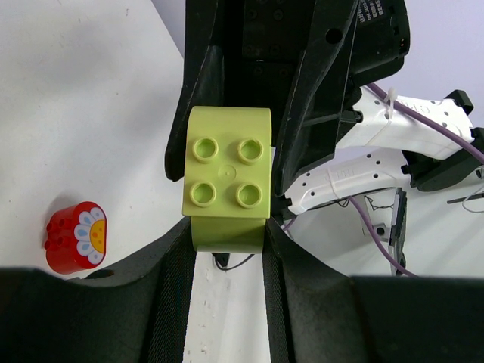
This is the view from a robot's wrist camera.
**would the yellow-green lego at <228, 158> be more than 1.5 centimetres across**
yes

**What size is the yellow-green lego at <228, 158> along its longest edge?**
6.0 centimetres

